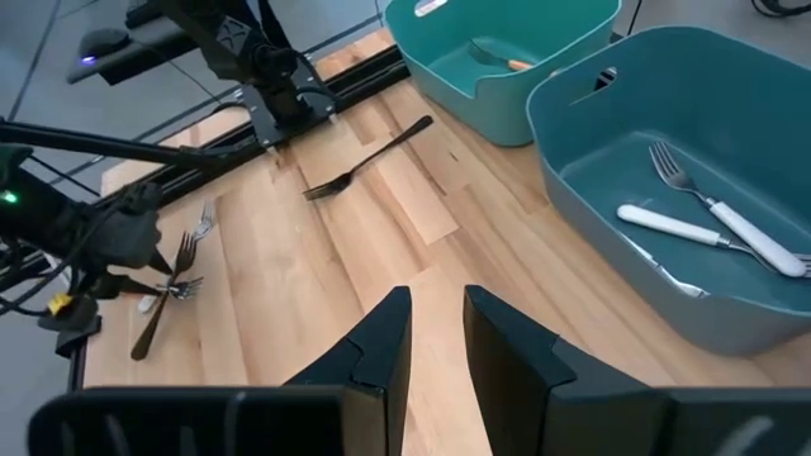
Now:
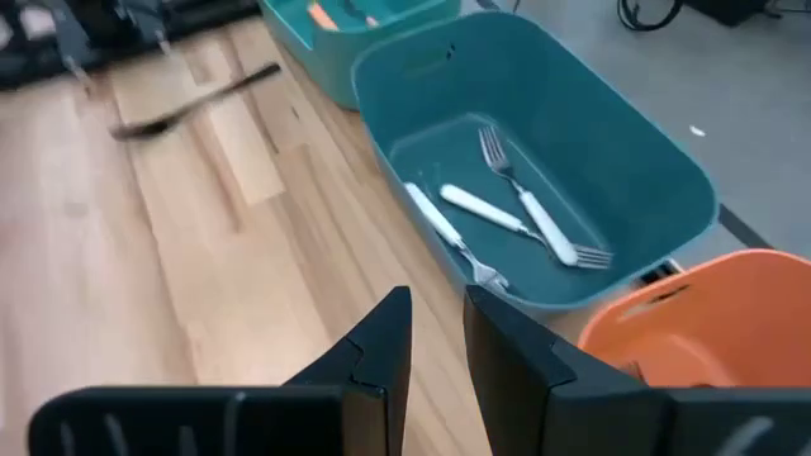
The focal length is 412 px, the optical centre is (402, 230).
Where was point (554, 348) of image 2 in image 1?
on the gripper
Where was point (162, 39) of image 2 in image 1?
[332, 112]
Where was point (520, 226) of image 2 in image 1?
[718, 238]
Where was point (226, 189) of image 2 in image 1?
[404, 231]
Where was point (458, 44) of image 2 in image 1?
[620, 67]
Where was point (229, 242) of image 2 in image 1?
[416, 278]
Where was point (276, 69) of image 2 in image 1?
[430, 121]
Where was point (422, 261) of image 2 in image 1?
[612, 283]
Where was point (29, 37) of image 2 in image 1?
[235, 130]
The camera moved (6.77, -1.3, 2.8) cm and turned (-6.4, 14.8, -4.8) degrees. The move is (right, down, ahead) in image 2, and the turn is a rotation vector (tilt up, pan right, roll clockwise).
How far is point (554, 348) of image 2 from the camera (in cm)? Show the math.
Same point in image 1: it moves with the camera, so can't triangulate
Estimated depth ≈ 7.0 cm
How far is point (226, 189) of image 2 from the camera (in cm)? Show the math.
Same point in image 1: (404, 231)
Lens distortion: small
Without the rotation = (404, 231) rotated by (6.4, -14.8, 4.8) degrees = (297, 179)
Parallax in x = 297 - 226 = 71 px
Pixels from centre = 297 - 402 = -105 px
Depth = (focal length * move right - pixels from centre * move ahead) / parallax = (412 * 6.77 - (-105) * 2.8) / 71 = (2789.24 - (-294)) / 71 = 3083.24 / 71 = 43.4 cm
